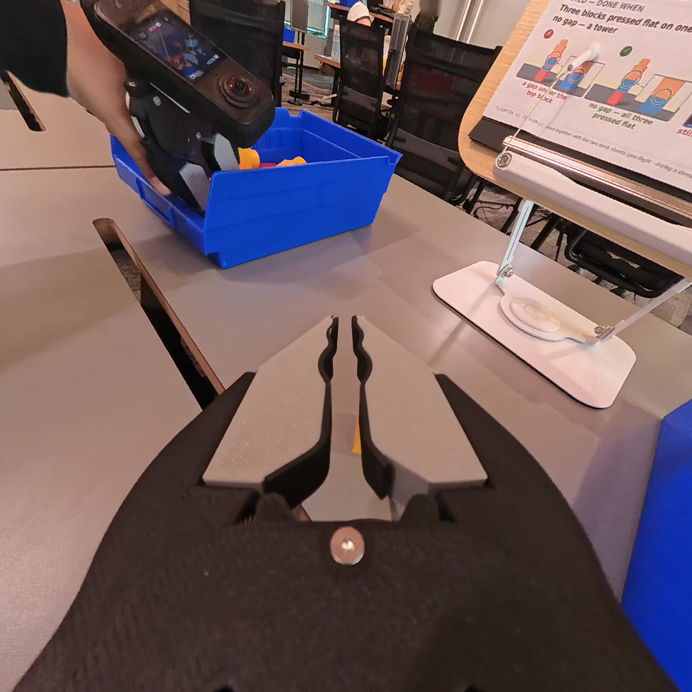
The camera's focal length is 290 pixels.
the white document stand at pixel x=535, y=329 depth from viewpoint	34.3cm
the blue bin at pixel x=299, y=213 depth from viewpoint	33.8cm
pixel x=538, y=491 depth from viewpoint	6.2cm
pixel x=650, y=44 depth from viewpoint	21.1cm
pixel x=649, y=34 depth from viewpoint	21.1cm
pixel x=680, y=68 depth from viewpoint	20.2cm
